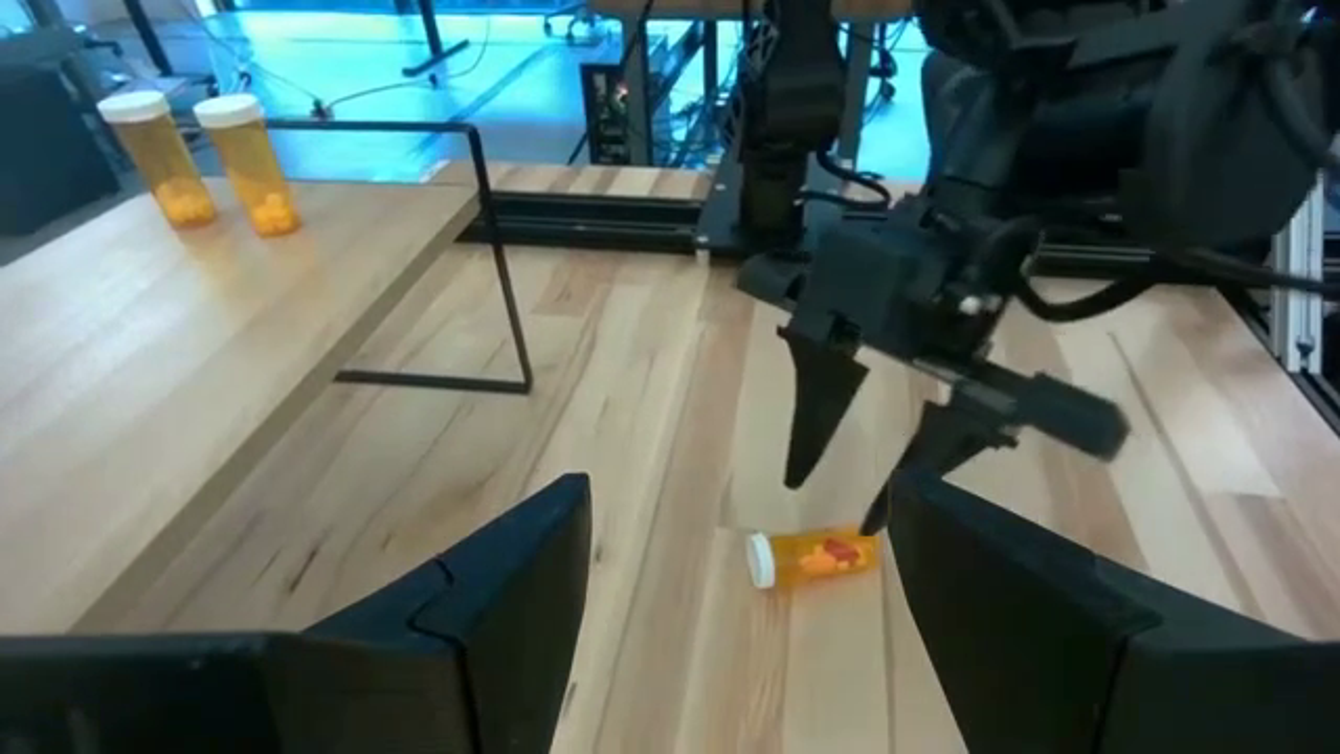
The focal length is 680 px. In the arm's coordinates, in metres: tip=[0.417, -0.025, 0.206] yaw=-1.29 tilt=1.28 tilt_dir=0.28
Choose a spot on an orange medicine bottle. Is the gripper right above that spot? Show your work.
Orange medicine bottle: pixel (792, 558)
Spot straight below the gripper: below the image
Error right in the image ≈ 0.045 m
Error up in the image ≈ 0.144 m
Image right, in the arm's axes = (cos(yaw), sin(yaw)) = (cos(-1.29), sin(-1.29)) = (0.277, -0.961)
Image up, in the arm's axes = (-sin(yaw), cos(yaw)) = (0.961, 0.277)
Move = error right × image right + error up × image up = 0.045 × (0.277, -0.961) + 0.144 × (0.961, 0.277) = (0.151, -0.003) m
Target = tip + move = (0.417, -0.025) + (0.151, -0.003) = (0.568, -0.028) m
Distance to move = √(0.151² + (-0.003)²) = 0.151 m
Lined up (within 0.02 m)? 0.151 ≥ 0.02, so no
